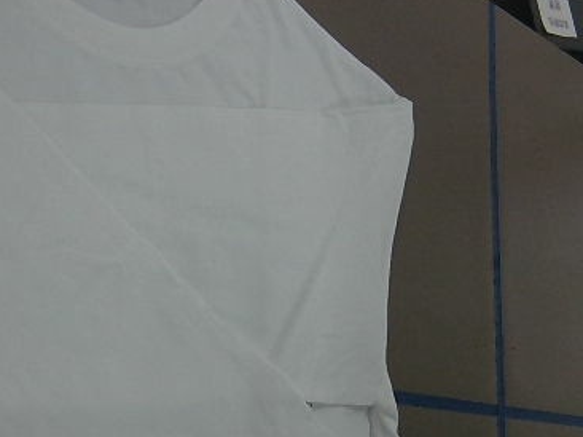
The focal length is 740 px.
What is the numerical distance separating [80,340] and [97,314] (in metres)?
0.018

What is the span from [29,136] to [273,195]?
0.565 feet

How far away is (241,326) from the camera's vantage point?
18.35 inches

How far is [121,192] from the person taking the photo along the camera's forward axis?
16.98 inches

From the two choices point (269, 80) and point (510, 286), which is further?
point (510, 286)

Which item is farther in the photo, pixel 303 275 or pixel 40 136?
pixel 303 275

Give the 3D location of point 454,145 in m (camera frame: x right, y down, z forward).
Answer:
(0.144, -0.063, 0.671)

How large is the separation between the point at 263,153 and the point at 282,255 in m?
0.072

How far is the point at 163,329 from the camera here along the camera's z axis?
428mm

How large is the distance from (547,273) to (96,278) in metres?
0.481

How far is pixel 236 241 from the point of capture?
48.0 cm

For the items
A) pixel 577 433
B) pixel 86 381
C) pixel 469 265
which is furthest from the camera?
pixel 577 433

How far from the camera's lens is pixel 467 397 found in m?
0.605

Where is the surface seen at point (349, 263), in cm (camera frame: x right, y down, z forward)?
(4.3, 3.3, 54.5)

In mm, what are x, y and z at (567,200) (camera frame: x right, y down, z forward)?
(285, -18, 786)

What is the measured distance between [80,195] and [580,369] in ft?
1.766

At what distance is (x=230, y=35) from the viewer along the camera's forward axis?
0.518 meters

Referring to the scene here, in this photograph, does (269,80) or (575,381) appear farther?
(575,381)

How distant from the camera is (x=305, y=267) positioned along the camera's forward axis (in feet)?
1.687

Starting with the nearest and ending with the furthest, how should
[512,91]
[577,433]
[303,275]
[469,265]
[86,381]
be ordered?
[86,381] < [303,275] < [469,265] < [577,433] < [512,91]

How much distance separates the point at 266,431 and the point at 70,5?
0.283m

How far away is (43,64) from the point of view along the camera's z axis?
41.8 cm

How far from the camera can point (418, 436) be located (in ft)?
1.825
